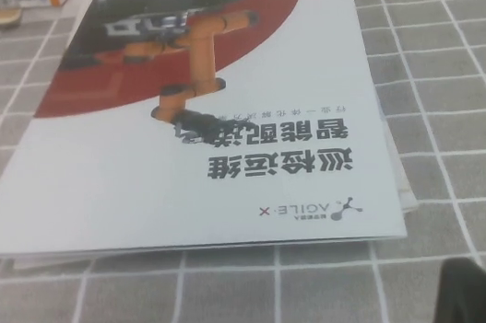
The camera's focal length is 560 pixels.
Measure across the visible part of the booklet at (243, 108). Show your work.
True size ≈ 20.9 cm
Endpoints: (34, 118), (377, 102)
Size in pixels = √((377 − 34)² + (118 − 102)²) = 343 px
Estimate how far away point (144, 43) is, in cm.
40.3
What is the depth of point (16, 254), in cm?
26.8
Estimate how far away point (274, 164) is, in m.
0.30
